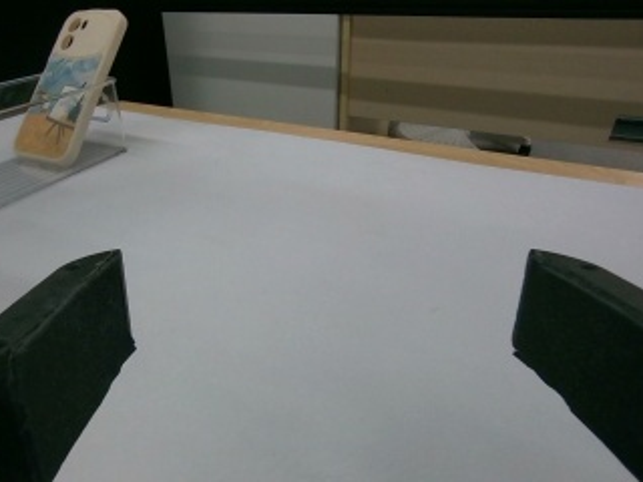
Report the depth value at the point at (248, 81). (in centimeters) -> I'd estimate 163.2 centimeters.
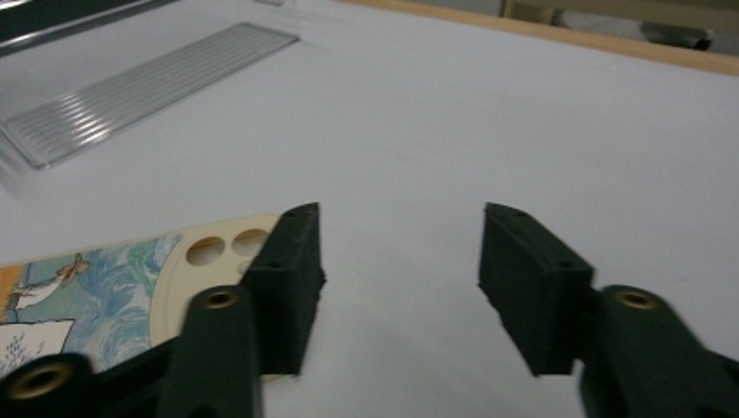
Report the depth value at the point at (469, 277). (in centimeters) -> I'd estimate 17.3 centimeters.
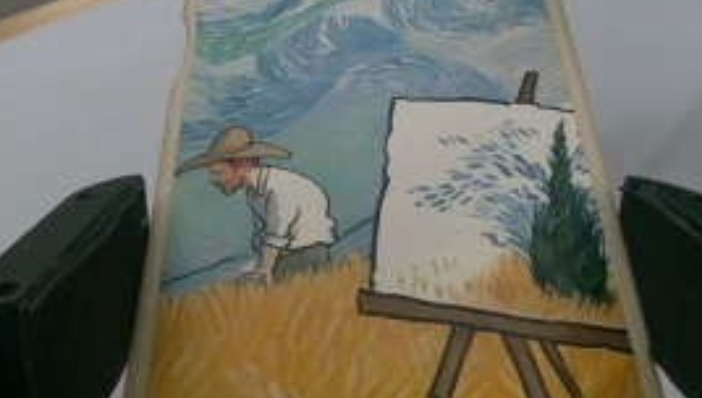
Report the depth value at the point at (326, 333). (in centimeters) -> I'd estimate 7.9 centimeters.
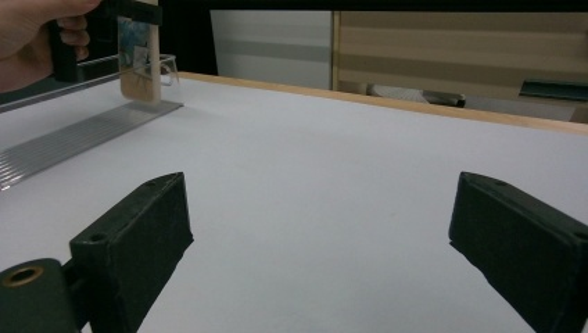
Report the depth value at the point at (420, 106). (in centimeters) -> I'd estimate 47.8 centimeters.
